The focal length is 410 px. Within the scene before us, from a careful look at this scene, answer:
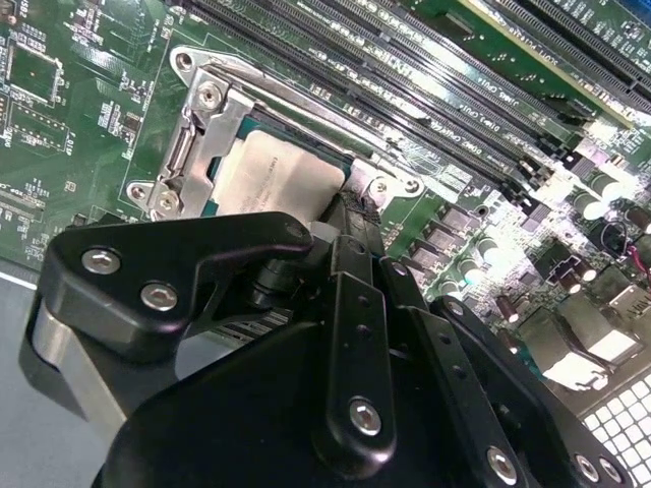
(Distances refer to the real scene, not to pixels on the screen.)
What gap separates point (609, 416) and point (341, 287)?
0.501ft

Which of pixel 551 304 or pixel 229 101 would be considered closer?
pixel 229 101

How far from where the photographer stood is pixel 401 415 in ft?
0.246

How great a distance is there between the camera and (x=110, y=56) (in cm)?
13.6

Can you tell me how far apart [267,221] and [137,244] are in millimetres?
37

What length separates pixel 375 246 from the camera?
0.135 meters

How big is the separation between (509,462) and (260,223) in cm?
7.4

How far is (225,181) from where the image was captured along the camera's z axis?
0.151 meters

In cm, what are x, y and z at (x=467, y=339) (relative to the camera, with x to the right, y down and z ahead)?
(3.8, 2.6, 10.7)

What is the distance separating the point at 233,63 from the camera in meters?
0.135

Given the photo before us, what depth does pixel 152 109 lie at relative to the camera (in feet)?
0.475

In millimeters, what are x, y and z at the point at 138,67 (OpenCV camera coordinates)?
(-63, -60, 138)

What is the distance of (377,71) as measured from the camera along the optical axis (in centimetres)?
13.6

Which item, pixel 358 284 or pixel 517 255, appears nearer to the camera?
pixel 358 284

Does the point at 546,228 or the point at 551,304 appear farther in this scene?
the point at 551,304

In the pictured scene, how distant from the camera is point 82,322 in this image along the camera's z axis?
6.6 centimetres

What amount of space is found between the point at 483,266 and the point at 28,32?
0.633 ft

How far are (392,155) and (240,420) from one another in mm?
115

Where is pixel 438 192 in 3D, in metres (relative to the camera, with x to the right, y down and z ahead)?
(0.046, -0.020, 0.161)

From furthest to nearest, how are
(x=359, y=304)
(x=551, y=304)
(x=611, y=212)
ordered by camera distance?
(x=551, y=304)
(x=611, y=212)
(x=359, y=304)

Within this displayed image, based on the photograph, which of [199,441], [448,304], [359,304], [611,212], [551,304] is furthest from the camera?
[551,304]

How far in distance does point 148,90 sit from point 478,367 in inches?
5.46

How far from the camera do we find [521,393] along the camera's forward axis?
95 mm
